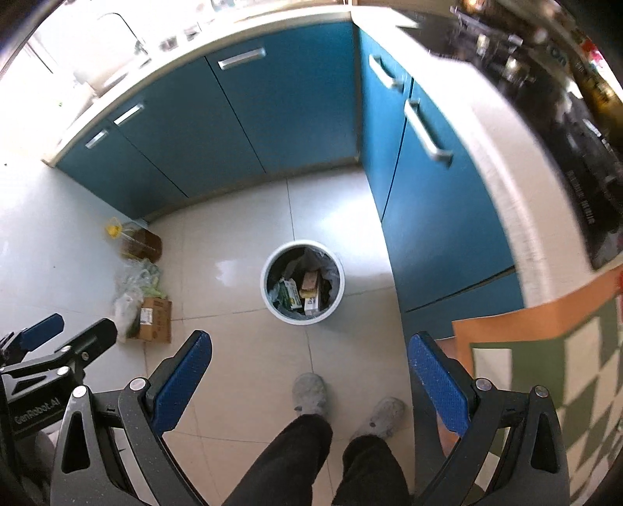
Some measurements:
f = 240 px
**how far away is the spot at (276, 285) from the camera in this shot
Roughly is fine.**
73 cm

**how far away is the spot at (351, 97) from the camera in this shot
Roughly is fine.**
64 cm

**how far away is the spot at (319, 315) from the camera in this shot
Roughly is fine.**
69 cm

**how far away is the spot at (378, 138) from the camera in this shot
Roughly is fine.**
62 cm

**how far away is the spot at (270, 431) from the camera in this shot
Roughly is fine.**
78 cm

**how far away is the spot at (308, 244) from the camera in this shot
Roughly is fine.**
69 cm

